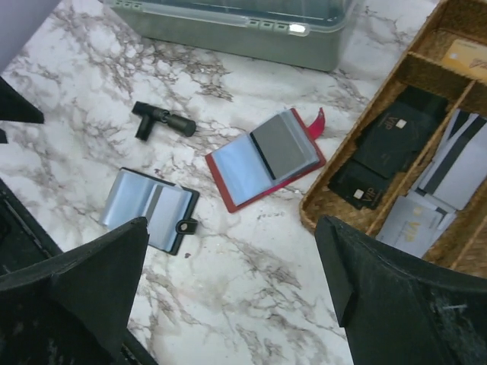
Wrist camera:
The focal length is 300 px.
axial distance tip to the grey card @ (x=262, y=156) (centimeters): 23.3
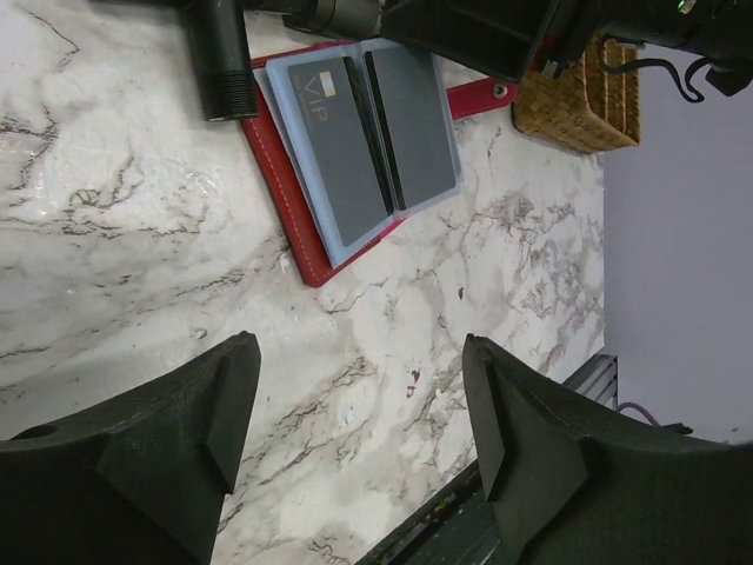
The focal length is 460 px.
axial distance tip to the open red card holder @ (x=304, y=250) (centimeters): 7.1
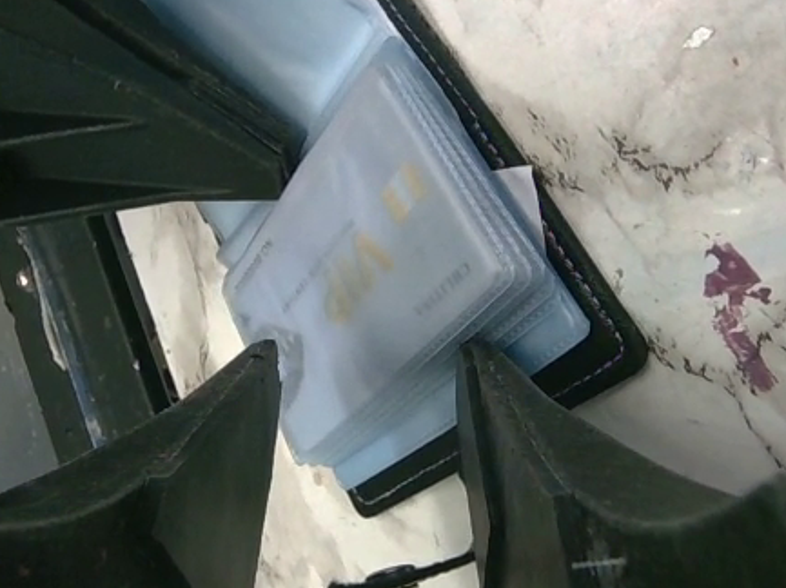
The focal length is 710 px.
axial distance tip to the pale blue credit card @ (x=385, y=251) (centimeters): 1.8
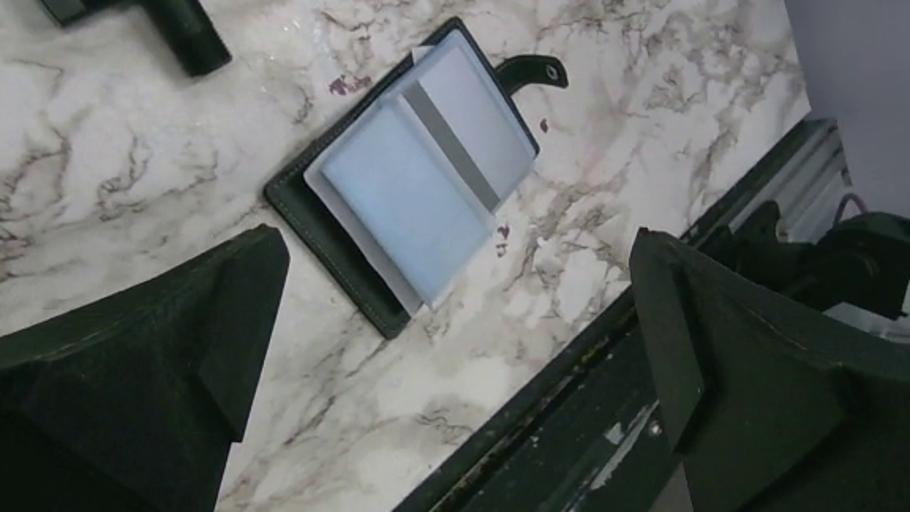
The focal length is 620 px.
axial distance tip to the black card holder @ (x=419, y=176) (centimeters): 12.4
